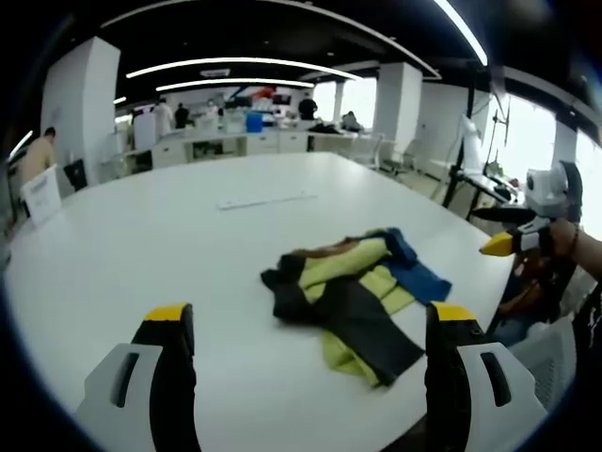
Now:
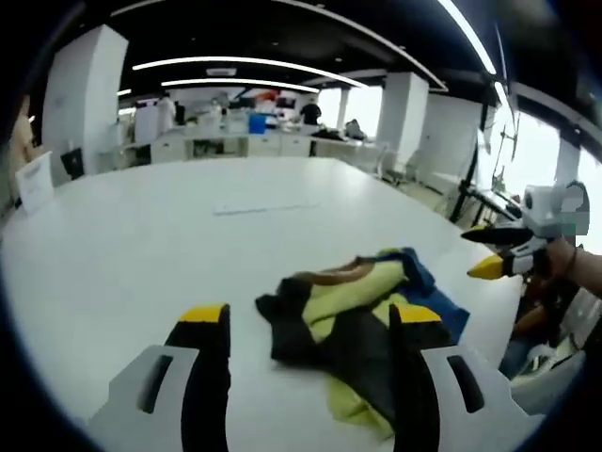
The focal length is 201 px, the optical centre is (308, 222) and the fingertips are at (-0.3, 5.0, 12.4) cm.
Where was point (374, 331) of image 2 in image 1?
[361, 297]
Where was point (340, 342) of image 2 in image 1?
[330, 303]
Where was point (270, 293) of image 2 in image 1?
[272, 267]
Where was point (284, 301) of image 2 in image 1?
[283, 273]
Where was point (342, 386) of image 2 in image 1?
[332, 338]
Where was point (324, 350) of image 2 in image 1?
[318, 310]
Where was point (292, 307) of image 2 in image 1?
[290, 276]
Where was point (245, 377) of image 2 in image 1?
[251, 333]
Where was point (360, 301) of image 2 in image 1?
[346, 271]
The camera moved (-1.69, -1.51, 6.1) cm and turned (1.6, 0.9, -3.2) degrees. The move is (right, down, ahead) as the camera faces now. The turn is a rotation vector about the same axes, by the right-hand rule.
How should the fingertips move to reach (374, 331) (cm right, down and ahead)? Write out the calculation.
In image 1: (361, 297)
Lens distortion: too large to triangulate
Depth by eye ≈ 20.6 cm
Right of the camera ≈ 8.0 cm
Down from the camera ≈ 13.2 cm
Offset = (right, down, depth) − fingertips = (8.0, 13.2, 20.6) − (-0.3, 5.0, 12.4) = (8.3, 8.2, 8.2) cm
Is that point where the fingertips would close? no
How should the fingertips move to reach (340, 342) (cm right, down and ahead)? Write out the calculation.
In image 1: (330, 303)
Lens distortion: too large to triangulate
Depth by eye ≈ 19.1 cm
Right of the camera ≈ 3.6 cm
Down from the camera ≈ 13.2 cm
Offset = (right, down, depth) − fingertips = (3.6, 13.2, 19.1) − (-0.3, 5.0, 12.4) = (3.9, 8.2, 6.7) cm
Is that point where the fingertips would close? no
